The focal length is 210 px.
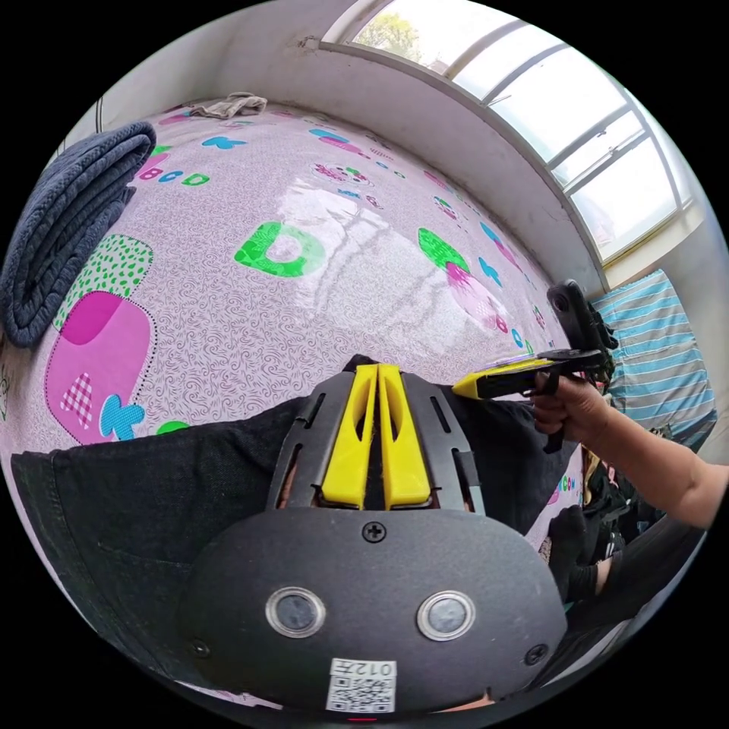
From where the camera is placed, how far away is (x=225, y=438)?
0.109 meters

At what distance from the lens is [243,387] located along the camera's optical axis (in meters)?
0.138

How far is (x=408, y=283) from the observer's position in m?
0.264

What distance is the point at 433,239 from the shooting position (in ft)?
1.178

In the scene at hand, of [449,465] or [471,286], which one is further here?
[471,286]

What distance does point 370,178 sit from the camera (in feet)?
1.199

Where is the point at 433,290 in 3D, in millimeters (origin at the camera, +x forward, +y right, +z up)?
(286, 95, 114)

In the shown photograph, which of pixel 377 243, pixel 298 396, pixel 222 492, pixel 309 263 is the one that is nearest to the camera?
pixel 222 492

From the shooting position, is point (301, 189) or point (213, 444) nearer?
point (213, 444)

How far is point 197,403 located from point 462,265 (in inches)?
18.35

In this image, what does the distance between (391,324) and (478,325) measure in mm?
179

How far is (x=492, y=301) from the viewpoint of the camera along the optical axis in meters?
0.381

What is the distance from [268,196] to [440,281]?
0.282 m

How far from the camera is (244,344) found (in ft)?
0.489

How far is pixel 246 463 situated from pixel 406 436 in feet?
0.318

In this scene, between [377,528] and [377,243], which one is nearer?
[377,528]

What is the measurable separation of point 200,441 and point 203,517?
0.153 ft

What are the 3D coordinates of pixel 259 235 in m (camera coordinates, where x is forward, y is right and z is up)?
(0.188, -0.117, 0.146)

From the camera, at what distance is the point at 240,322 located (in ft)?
0.502

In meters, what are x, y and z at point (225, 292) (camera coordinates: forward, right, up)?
(0.155, -0.122, 0.067)

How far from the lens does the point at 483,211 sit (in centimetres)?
81.0

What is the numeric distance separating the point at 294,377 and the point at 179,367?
90mm

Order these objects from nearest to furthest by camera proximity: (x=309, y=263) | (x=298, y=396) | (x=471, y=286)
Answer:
1. (x=298, y=396)
2. (x=309, y=263)
3. (x=471, y=286)
